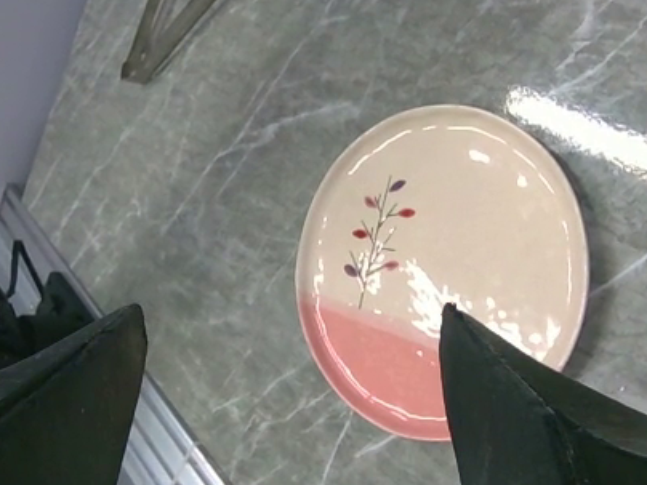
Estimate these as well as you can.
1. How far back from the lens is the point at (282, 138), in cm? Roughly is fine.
Around 51 cm.
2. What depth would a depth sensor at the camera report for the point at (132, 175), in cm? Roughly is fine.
Around 65 cm.
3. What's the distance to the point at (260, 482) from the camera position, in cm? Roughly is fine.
Around 49 cm.
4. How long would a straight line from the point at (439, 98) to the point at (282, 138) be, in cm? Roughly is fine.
Around 14 cm.
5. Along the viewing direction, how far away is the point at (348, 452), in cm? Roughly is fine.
Around 44 cm.
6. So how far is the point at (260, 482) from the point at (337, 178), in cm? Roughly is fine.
Around 24 cm.
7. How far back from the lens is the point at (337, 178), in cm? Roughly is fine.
Around 45 cm.
